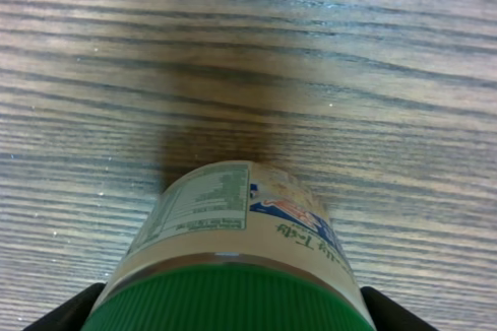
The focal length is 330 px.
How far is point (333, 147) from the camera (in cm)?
11.3
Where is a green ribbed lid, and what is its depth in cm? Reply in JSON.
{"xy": [205, 315], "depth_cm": 5.3}
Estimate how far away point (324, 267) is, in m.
0.07
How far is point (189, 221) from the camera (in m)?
0.07
